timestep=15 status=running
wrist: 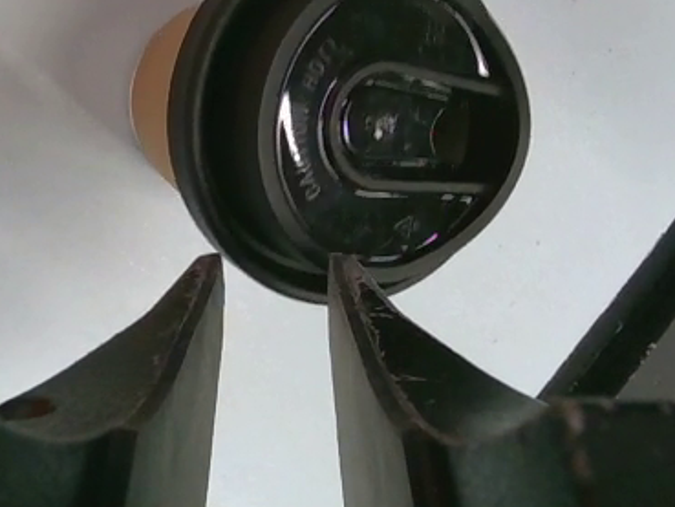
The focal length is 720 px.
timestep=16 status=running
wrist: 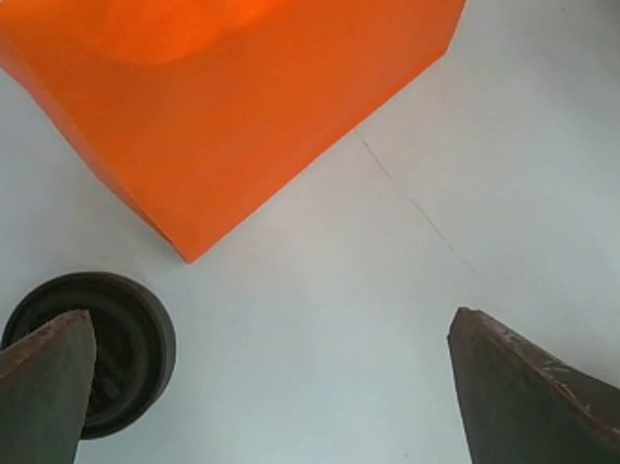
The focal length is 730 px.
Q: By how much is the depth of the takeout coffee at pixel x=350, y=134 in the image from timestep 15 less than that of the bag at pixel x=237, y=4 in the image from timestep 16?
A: 76 mm
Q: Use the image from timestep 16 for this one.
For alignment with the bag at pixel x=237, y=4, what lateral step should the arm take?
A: 10 mm to the left
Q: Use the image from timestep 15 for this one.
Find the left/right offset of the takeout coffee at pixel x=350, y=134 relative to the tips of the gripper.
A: 16 mm to the right
